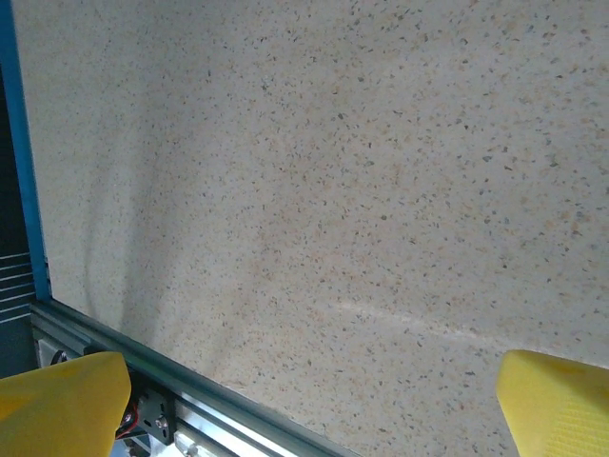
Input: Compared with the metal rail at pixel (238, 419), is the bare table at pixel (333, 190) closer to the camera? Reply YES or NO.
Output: YES
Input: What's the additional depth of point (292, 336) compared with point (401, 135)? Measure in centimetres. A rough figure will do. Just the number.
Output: 8
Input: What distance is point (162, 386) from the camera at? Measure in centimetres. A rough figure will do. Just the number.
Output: 44
